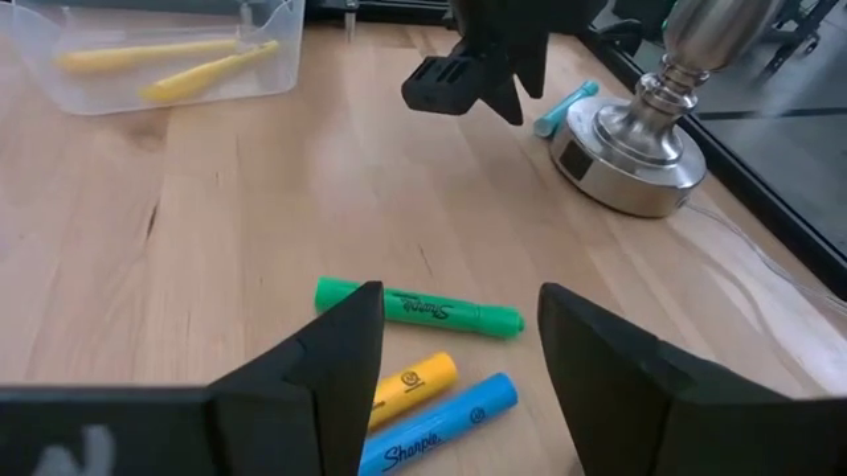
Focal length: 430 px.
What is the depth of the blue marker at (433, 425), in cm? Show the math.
Actual size ≈ 1.6 cm
Edges: (427, 412), (443, 444)
Size in the image = sqrt((443 - 427)^2 + (444 - 412)^2) = 36 px
Distance from the camera = focal length * actual size / size in the image = 430 * 1.6 / 36 = 19.1 cm
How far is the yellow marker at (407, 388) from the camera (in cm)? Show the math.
Actual size ≈ 1.8 cm
Edges: (399, 372), (416, 404)
Size in the image = sqrt((416 - 399)^2 + (404 - 372)^2) = 36 px
Distance from the camera = focal length * actual size / size in the image = 430 * 1.8 / 36 = 21.5 cm
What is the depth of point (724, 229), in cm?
37.2
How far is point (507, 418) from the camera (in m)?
0.228
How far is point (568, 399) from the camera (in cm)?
9.1
